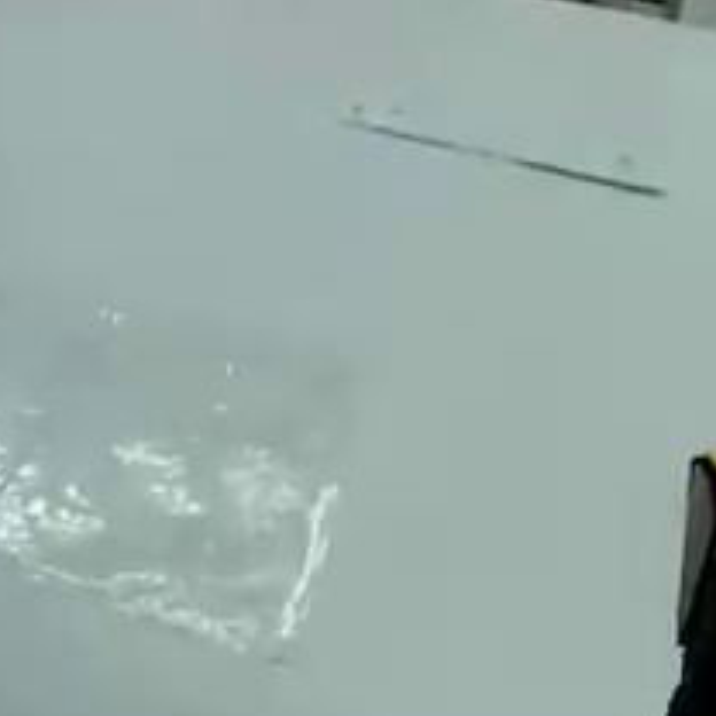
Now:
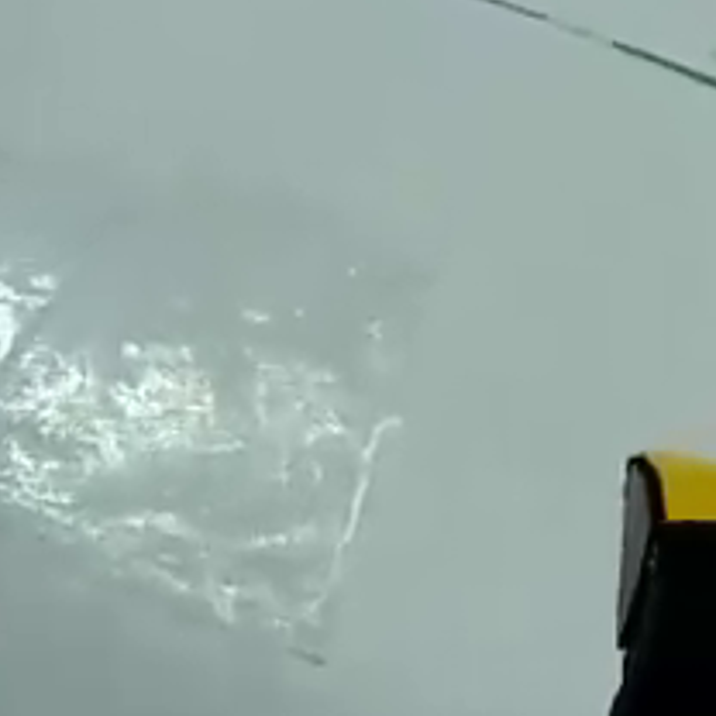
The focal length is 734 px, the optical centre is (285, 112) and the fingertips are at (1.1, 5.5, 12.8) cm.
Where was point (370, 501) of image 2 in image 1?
[317, 546]
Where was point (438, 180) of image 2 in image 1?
[369, 299]
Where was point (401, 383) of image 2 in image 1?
[341, 463]
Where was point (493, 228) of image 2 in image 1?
[418, 334]
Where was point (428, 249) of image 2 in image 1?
[360, 354]
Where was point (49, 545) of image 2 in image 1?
[44, 593]
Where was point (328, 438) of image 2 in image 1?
[281, 500]
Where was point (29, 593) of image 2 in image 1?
[28, 630]
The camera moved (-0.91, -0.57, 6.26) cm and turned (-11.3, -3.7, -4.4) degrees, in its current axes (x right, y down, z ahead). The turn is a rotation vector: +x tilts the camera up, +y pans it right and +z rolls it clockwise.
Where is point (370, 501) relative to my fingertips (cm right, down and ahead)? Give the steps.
Match in image 1: (317, 546)
Lens distortion: too large to triangulate
Depth ≈ 20.7 cm
Right of the camera ≈ 2.7 cm
Down from the camera ≈ 12.2 cm
From the fingertips = (right, down, depth) - fingertips = (2.7, 12.2, 20.7) - (1.1, 5.5, 12.8) = (1.6, 6.7, 7.9) cm
Between the fingers? no
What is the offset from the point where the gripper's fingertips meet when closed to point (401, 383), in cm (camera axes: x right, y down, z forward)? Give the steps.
Match in image 1: (341, 463)
Lens distortion: too large to triangulate
Depth ≈ 24.6 cm
Right of the camera ≈ 4.1 cm
Down from the camera ≈ 9.6 cm
From the fingertips = (right, down, depth) - fingertips = (4.1, 9.6, 24.6) - (1.1, 5.5, 12.8) = (3.0, 4.1, 11.8) cm
Between the fingers? no
